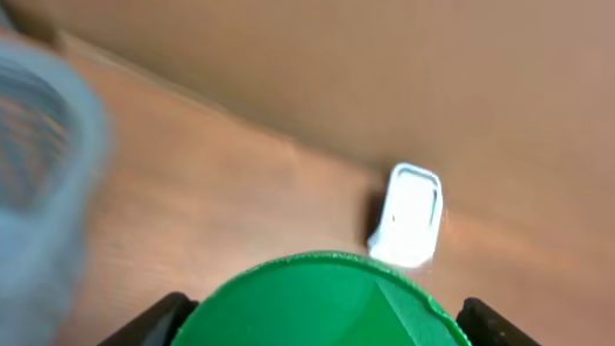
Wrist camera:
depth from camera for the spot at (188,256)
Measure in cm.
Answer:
50.0
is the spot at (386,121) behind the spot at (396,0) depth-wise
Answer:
yes
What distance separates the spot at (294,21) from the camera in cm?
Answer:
47.7
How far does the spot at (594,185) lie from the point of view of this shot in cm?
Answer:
58.8
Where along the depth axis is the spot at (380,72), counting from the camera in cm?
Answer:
50.9
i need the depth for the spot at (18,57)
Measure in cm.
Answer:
25.2
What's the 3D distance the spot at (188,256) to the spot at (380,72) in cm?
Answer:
35.4
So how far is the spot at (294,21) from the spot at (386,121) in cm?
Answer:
20.7
